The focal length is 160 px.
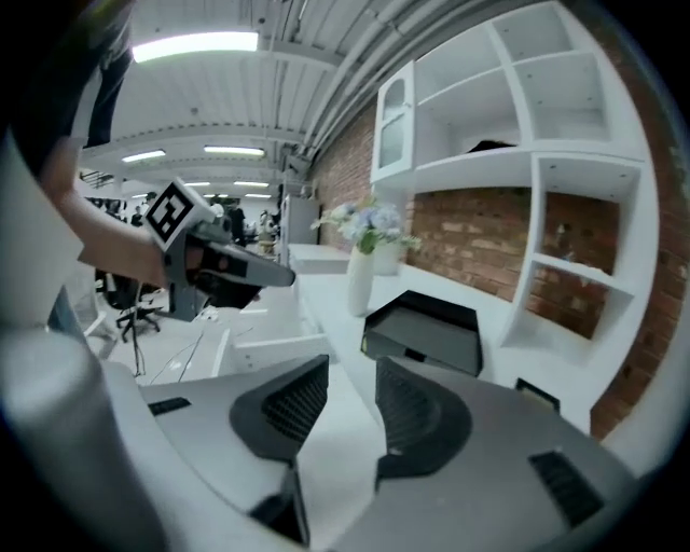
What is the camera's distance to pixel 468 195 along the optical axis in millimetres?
597

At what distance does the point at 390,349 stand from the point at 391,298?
1.220 feet

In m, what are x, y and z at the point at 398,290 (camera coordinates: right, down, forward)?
(0.231, 0.070, 0.721)

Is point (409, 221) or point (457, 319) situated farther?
point (409, 221)

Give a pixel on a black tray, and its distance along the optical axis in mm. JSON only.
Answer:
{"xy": [426, 330], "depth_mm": 289}

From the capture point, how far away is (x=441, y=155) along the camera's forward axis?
1.857 feet

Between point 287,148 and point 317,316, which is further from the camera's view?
point 287,148

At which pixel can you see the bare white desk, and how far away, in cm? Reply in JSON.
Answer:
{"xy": [322, 314], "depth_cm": 43.3}

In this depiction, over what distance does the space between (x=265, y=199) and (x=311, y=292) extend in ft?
16.680

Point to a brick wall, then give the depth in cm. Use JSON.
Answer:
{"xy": [474, 243], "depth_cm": 59.7}

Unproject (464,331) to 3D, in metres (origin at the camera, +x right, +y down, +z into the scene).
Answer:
(0.239, 0.116, 0.283)

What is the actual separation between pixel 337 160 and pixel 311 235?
1280 mm

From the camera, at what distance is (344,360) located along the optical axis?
0.907ft

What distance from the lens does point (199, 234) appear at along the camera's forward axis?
0.148 metres

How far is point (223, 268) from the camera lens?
0.551ft

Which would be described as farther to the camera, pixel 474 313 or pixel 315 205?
pixel 315 205

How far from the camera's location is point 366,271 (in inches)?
15.92

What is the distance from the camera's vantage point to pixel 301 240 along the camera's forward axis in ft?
8.771

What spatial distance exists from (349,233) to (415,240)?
140mm

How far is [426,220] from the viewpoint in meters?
0.837
